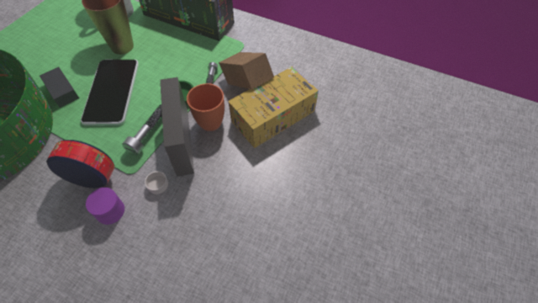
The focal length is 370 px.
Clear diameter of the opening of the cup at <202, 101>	5.4 cm
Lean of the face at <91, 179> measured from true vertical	0°
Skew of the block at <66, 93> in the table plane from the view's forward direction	38°
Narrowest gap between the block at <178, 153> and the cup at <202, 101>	0.8 cm
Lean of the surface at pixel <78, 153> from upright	69°
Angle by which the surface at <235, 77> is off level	90°
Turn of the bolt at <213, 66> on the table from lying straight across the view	84°
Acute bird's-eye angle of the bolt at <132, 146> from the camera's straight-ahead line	24°
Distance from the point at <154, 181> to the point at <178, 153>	7.8 cm
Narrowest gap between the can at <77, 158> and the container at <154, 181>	4.8 cm
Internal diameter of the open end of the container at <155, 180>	2.9 cm
